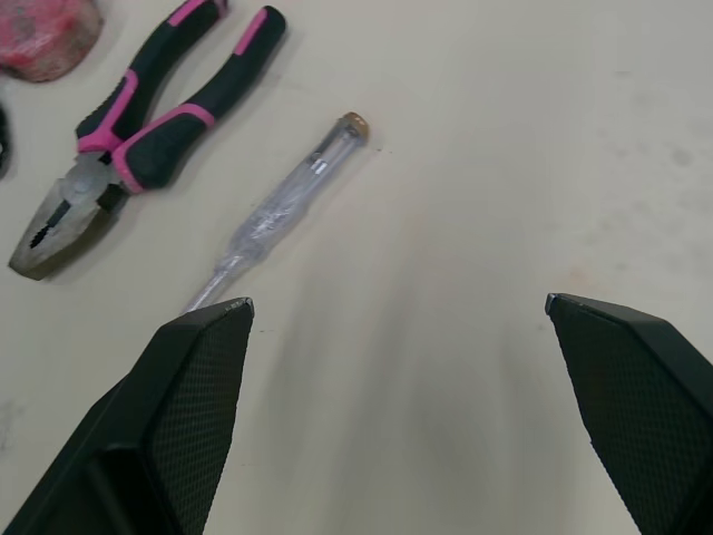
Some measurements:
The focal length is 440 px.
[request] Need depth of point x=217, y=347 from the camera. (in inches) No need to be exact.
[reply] 3
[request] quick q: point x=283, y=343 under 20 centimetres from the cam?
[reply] yep
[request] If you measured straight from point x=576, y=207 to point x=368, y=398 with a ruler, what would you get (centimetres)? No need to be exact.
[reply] 10
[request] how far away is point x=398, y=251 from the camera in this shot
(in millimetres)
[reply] 166
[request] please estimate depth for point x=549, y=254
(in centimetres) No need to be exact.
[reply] 16
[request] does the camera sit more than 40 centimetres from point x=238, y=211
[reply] nope
